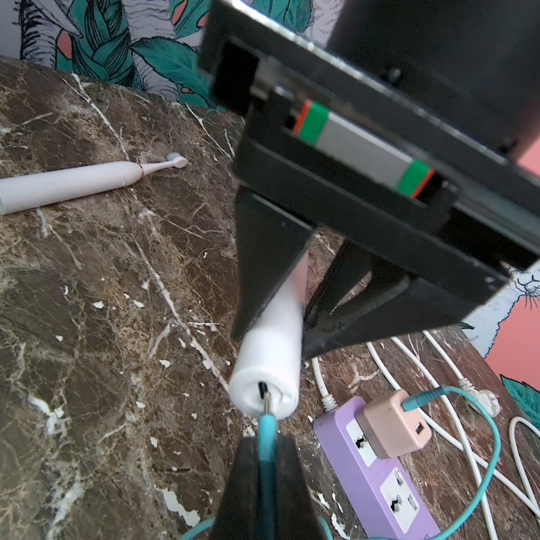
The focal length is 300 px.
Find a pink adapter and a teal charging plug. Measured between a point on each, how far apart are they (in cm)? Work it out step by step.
Pink adapter: pixel (393, 428), depth ≈ 24.7 cm
Teal charging plug: pixel (267, 428), depth ≈ 9.0 cm
Difference across the image ≈ 12.8 cm
Depth difference = 24.7 − 9.0 = 15.7 cm
Distance = √(difference across the image² + depth difference²) = √(12.8² + 15.7²) = 20.3 cm
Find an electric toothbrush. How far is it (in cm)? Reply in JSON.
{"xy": [267, 379], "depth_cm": 10.1}
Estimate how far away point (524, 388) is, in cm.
54.9
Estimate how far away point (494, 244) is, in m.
0.072
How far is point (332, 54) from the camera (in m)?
0.054
